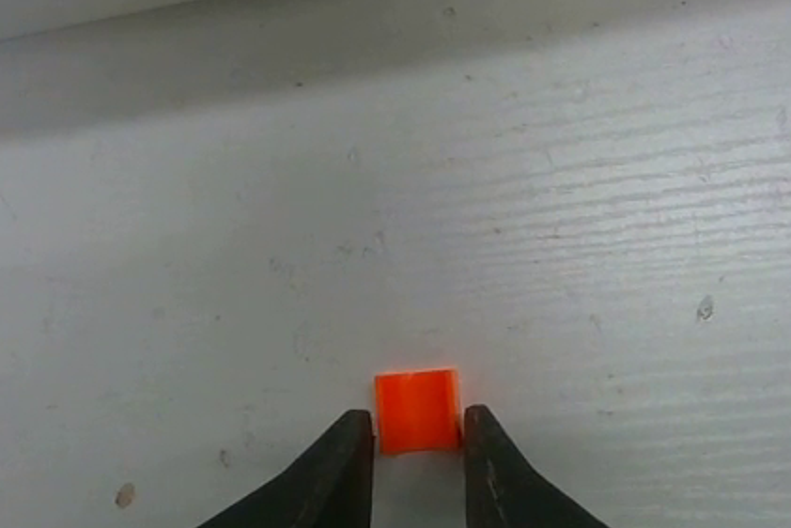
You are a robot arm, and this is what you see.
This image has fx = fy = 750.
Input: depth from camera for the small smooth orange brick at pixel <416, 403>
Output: 0.151 m
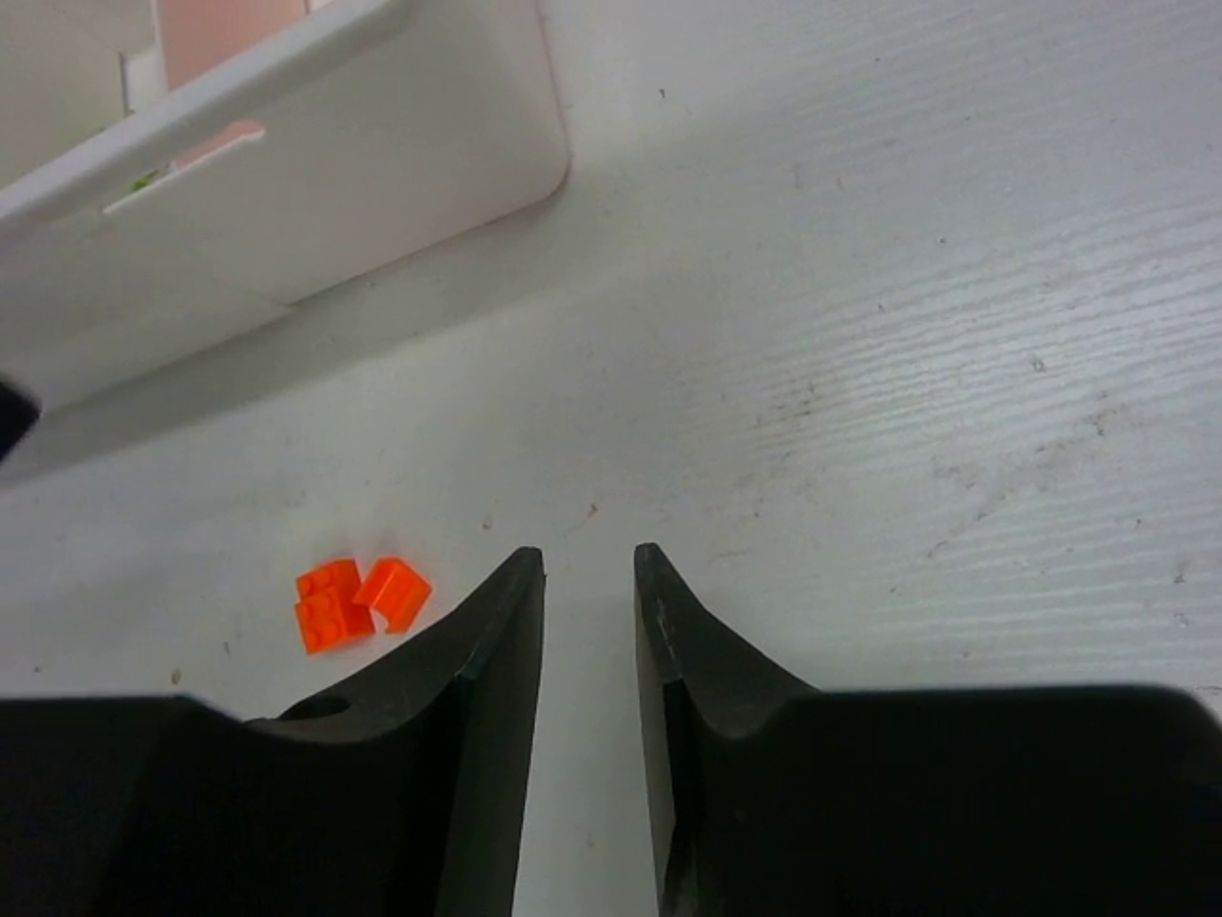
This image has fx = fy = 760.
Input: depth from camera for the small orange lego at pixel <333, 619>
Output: 0.220 m
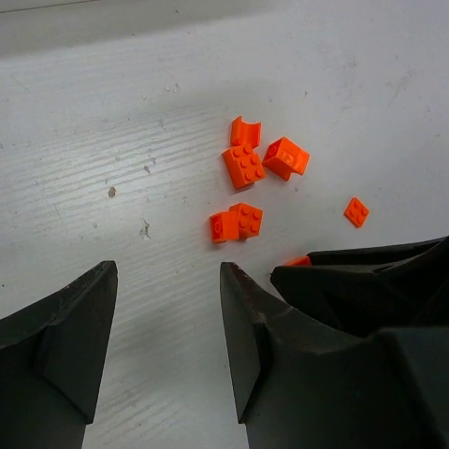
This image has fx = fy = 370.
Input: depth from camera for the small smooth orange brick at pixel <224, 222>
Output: 0.207 m
